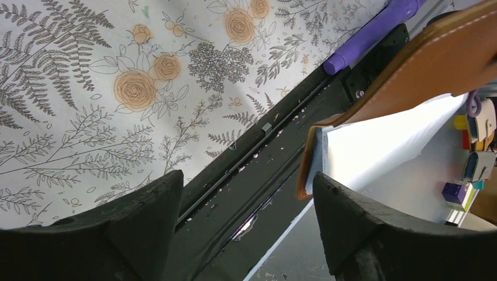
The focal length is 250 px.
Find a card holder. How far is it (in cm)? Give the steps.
Position in the image: (480, 162)
Endpoints: (476, 180), (483, 151)
Apparent size = √((483 − 476)² + (180 − 151)²) = 30 px
Physical size ≈ 7.4 cm
Depth = focal length × physical size / apparent size = 250 × 7.4 / 30 = 61.7 cm
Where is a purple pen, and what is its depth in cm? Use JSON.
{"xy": [347, 55], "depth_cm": 39.3}
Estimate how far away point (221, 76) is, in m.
0.30
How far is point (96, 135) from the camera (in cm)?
24.2
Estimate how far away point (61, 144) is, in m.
0.23
